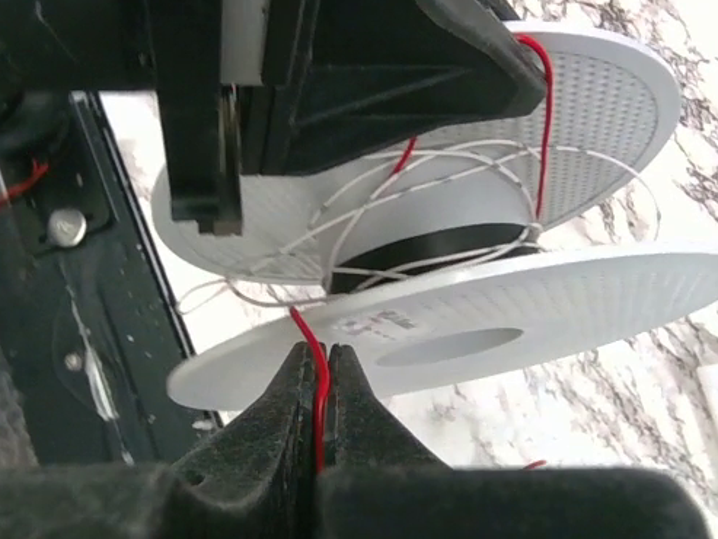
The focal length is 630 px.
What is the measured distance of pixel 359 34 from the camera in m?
0.129

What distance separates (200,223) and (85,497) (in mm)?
114

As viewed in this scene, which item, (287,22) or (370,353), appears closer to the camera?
(287,22)

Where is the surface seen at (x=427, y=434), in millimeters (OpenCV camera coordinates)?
(46, 111, 423)

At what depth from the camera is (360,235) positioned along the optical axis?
0.207 meters

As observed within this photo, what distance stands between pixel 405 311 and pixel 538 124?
8.2 cm

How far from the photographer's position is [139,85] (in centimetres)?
11.1

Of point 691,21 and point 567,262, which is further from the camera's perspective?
point 691,21

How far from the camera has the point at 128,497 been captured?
1.27 inches

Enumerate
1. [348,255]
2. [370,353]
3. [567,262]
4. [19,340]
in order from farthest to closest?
[19,340], [348,255], [370,353], [567,262]

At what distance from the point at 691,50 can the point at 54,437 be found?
539 millimetres

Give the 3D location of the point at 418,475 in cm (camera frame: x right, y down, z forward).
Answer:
(0.3, 1.1, 3.3)

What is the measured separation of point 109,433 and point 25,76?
382mm

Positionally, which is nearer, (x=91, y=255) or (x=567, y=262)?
(x=567, y=262)

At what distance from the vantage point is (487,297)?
0.158 metres

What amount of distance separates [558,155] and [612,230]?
25.5 cm

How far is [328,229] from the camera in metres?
0.211

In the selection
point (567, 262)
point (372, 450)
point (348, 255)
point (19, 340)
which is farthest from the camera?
point (19, 340)

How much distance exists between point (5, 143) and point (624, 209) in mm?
433

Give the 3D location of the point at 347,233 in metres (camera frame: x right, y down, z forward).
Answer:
(-0.004, -0.012, 0.208)

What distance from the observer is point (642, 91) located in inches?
7.56

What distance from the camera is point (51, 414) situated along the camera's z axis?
44.5 cm

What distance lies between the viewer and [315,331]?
15.4 cm
